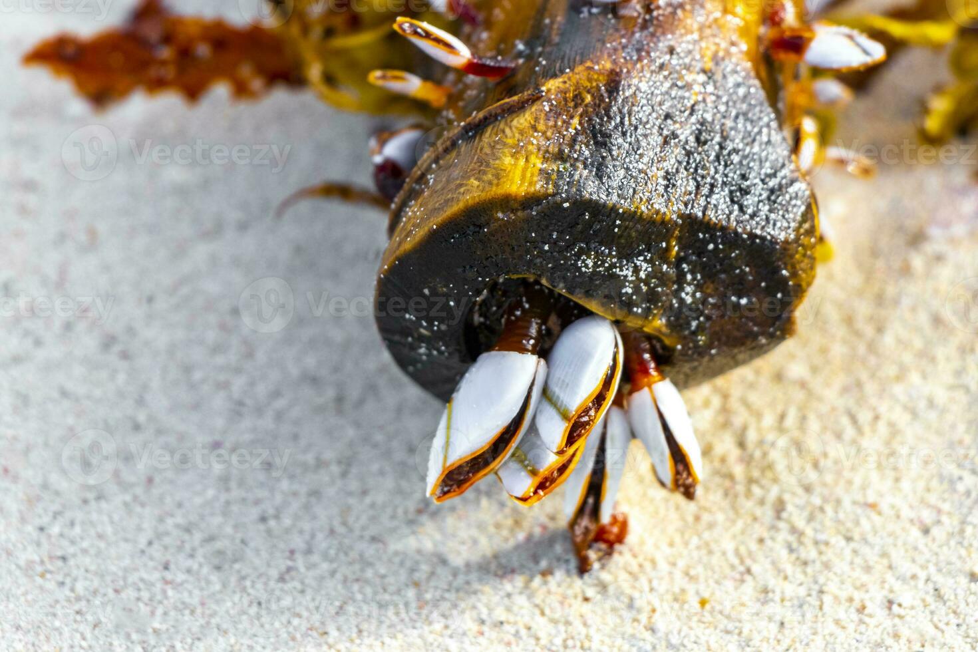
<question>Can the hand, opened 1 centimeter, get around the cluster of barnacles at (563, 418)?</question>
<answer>no</answer>
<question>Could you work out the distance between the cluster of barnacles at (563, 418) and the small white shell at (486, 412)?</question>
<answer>The distance is about 0.8 centimeters.</answer>
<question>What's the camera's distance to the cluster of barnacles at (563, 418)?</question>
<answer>Depth: 14.1 centimeters.</answer>
